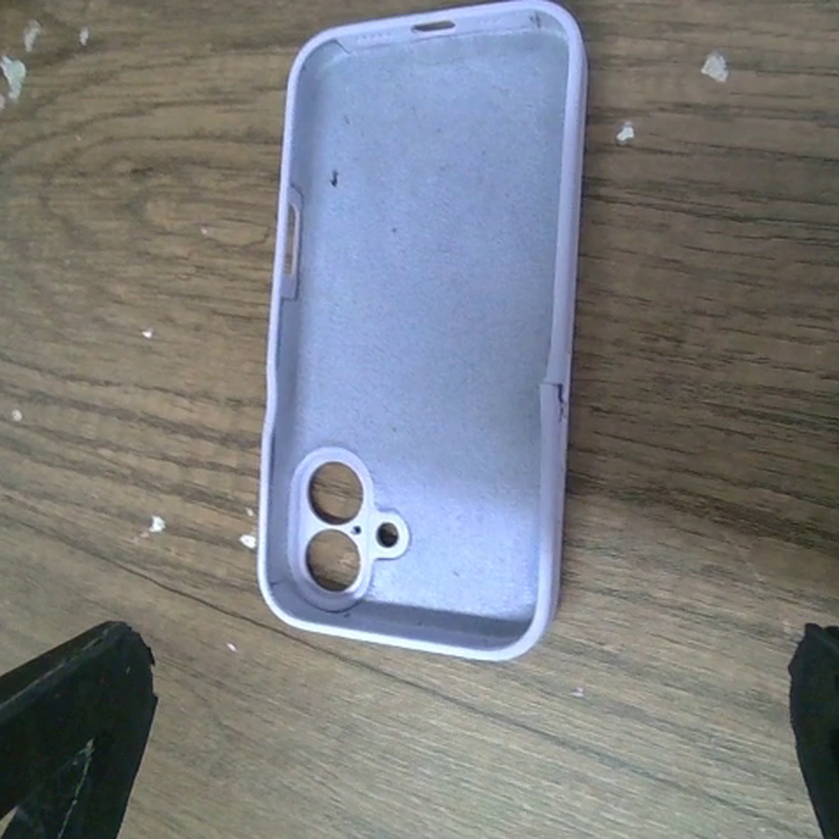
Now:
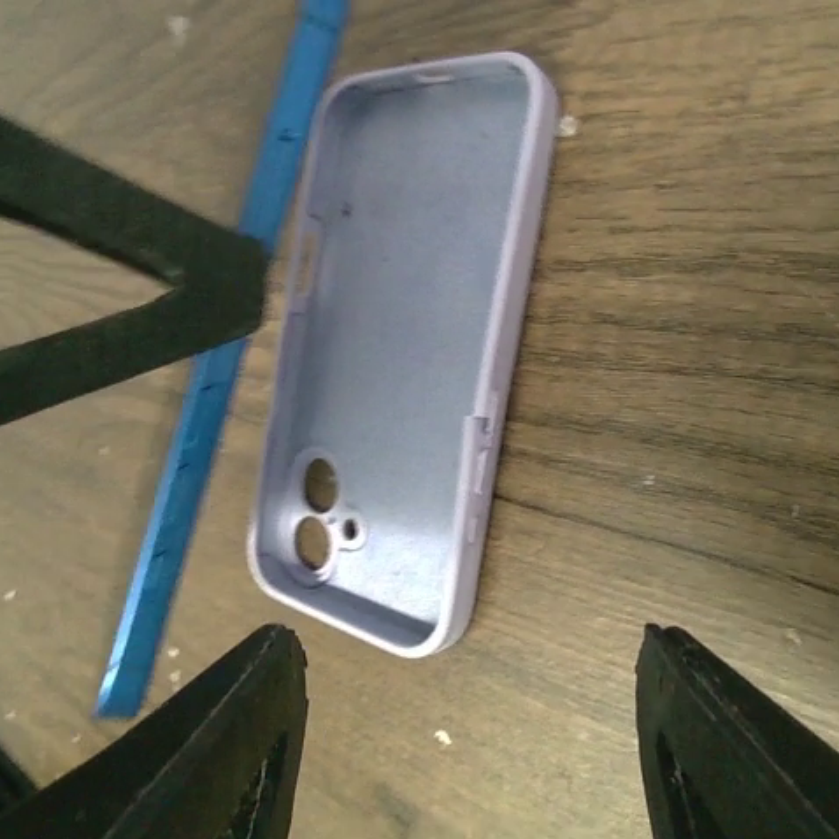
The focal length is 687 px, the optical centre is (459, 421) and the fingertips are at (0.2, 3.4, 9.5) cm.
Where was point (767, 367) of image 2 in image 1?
[692, 602]
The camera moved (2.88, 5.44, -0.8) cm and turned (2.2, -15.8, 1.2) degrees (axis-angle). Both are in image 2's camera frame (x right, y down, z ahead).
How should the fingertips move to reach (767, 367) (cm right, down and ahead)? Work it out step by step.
In image 1: (692, 602)
Lens distortion: small
Corrected for the turn = (692, 602) rotated by (-2.2, 15.8, -1.2) degrees = (941, 653)
Disparity in y = 653 − 367 = 286 px
Pixels from centre = 653 − 421 = 232 px
Depth = (focal length × move down − pixels from centre × move ahead) / disparity = (687 × 5.44 − 232 × (-0.8)) / 286 = (3737.28 − (-185.6)) / 286 = 3922.88 / 286 = 13.7 cm
Right of the camera = (x − centre x) × depth / focal length = (767 − 459) × 13.7 / 687 = 6.1 cm
Down from the camera = (y − centre y) × depth / focal length = (367 − 421) × 13.7 / 687 = -1.1 cm
From the fingertips = (right, down, depth) − fingertips = (6.1, -1.1, 13.7) − (0.2, 3.4, 9.5) = (5.9, -4.5, 4.2) cm
Between the fingers? no
